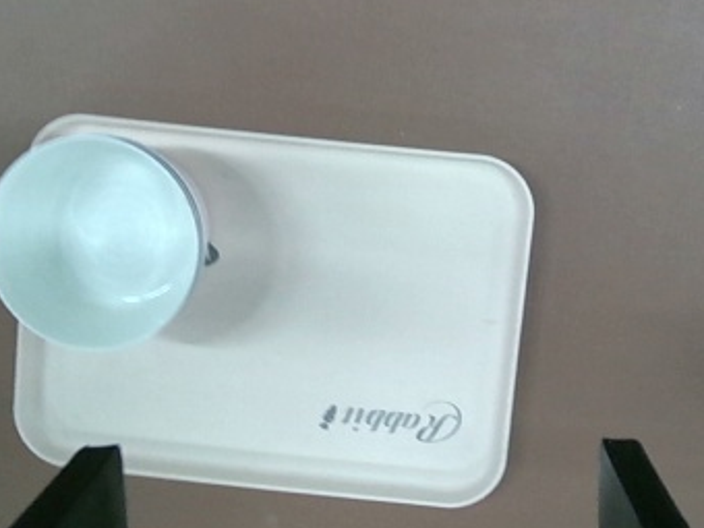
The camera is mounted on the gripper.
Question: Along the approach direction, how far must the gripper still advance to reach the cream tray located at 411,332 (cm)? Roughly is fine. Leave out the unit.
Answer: 32

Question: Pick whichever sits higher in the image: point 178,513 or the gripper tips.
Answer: the gripper tips

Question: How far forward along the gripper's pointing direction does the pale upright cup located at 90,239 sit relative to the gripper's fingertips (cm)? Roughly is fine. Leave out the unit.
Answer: 31

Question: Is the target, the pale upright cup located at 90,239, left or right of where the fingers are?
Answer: left

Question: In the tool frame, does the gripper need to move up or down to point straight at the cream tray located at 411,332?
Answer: down

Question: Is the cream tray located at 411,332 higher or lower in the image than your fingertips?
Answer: higher

